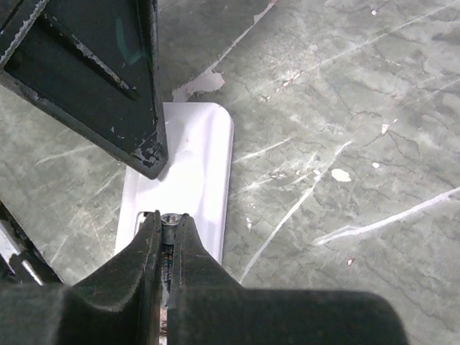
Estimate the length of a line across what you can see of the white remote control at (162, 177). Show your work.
Physical size ≈ 4.9 cm
Edges: (125, 174), (228, 184)
Size in pixels = √((228 - 125)² + (184 - 174)²) = 103 px
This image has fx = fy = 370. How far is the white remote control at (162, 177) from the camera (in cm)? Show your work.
Depth = focal length × physical size / size in pixels = 370 × 4.9 / 103 = 17.6 cm
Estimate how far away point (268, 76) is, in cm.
18.5
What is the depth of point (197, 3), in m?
0.20
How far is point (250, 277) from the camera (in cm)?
16.8
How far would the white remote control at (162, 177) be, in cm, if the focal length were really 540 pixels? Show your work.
Depth = focal length × physical size / size in pixels = 540 × 4.9 / 103 = 25.7 cm
